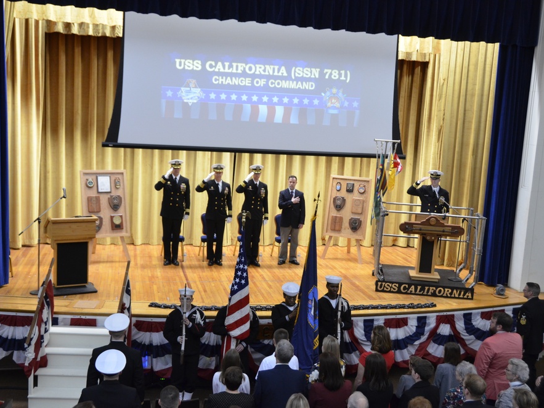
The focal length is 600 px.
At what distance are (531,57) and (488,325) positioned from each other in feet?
13.4

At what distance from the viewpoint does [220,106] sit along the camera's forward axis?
30.4ft

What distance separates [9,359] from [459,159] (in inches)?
297

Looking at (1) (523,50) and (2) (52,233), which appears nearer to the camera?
(2) (52,233)

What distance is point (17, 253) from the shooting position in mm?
9749

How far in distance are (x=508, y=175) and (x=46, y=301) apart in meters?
6.81

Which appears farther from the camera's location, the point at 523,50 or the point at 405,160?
the point at 405,160

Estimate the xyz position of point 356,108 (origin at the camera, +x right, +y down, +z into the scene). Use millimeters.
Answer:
(1353, -1536, 9651)

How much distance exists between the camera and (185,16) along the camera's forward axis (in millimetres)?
8207

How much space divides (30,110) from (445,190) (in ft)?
22.5

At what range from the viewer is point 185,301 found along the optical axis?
19.7 feet

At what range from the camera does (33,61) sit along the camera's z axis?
9.88m

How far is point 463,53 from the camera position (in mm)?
10324

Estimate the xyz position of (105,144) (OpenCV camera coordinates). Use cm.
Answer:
(-243, -87, 877)

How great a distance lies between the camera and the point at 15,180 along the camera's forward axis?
1004 cm

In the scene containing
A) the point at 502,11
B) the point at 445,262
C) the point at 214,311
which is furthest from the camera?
the point at 445,262

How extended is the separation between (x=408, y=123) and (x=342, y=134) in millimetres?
2868

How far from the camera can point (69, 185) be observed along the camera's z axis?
1069 cm

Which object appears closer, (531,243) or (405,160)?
(531,243)

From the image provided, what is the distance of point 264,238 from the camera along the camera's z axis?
1163 centimetres

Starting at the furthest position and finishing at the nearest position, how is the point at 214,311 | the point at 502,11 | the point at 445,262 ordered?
the point at 445,262
the point at 502,11
the point at 214,311

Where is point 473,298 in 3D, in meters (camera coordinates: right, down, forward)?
(2.85, 1.34, 8.51)

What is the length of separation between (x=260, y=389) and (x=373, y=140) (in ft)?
19.8
